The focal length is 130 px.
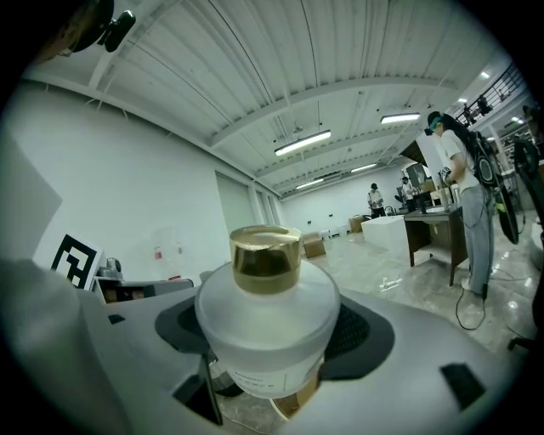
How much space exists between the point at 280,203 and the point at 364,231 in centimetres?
364.7

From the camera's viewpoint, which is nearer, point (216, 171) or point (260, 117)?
point (260, 117)

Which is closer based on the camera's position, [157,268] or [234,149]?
[157,268]

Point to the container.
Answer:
(268, 328)

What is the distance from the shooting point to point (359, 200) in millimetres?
5008

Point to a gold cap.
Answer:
(264, 255)

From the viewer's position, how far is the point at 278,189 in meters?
5.195

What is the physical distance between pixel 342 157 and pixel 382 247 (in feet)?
10.986

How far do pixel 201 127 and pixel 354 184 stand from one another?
5894 millimetres

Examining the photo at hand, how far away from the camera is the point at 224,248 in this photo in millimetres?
1917

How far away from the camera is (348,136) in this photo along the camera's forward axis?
2.808m

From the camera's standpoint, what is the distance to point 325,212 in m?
5.411

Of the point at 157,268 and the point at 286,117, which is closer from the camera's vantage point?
the point at 157,268

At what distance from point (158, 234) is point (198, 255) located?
634mm

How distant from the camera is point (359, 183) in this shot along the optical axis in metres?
5.000

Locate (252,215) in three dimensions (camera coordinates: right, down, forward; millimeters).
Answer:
(-537, -135, 3548)

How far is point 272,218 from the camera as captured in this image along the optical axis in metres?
4.574

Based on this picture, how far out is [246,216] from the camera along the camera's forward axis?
3231mm

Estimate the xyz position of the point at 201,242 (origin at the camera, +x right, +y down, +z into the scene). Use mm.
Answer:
(-896, 289, 1534)
